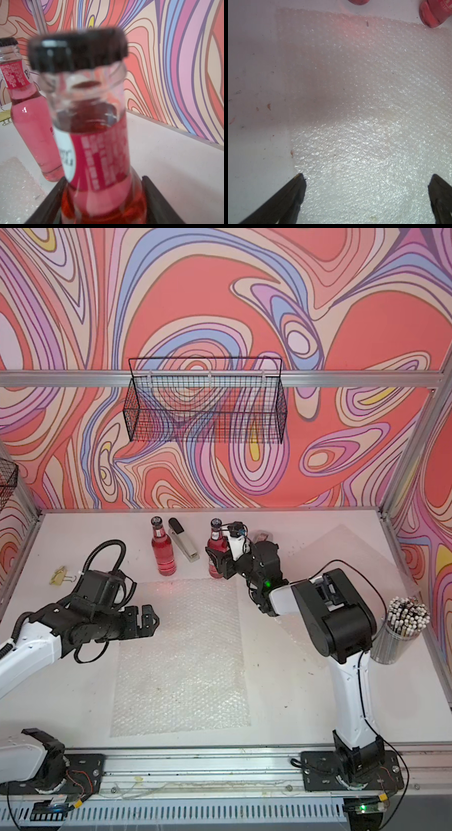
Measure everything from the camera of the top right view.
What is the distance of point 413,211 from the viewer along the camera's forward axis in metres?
0.207

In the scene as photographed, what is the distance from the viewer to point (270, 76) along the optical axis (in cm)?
17.8

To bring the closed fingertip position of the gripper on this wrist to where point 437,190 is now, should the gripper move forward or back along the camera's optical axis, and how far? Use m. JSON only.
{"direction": "back", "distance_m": 0.021}

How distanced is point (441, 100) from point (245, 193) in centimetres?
33.1

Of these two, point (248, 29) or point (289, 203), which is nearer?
point (289, 203)

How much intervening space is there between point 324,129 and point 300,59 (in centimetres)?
9.4

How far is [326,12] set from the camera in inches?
7.29

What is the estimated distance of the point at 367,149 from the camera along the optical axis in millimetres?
194

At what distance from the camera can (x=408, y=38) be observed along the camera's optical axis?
203 mm

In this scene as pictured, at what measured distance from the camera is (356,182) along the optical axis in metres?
0.192

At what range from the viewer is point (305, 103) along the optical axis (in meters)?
0.183

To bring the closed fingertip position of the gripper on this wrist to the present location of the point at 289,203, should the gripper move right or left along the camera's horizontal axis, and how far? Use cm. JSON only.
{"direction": "left", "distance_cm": 4.9}

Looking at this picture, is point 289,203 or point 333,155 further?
point 333,155

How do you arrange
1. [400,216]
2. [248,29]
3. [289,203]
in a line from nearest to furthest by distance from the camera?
[289,203] → [248,29] → [400,216]

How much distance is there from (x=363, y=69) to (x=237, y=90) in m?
0.161

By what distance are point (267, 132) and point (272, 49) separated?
0.323 ft

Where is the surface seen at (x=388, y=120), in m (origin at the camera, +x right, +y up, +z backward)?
(0.082, -0.013, -0.198)

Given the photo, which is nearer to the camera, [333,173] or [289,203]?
[289,203]

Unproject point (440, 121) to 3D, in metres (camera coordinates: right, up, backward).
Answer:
(0.198, -0.018, -0.213)

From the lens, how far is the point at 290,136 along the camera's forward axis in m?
0.182

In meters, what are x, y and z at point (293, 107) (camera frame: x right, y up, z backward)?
(-0.059, 0.006, -0.182)

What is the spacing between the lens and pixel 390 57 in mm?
198

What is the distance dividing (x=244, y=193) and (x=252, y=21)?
195 mm

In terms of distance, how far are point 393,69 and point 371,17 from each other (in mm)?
86

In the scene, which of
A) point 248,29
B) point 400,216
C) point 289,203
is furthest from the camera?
point 400,216

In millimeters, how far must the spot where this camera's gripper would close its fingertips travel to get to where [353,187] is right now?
115

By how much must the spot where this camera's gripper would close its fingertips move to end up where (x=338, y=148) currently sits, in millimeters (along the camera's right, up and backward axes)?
(-20, -1, -95)
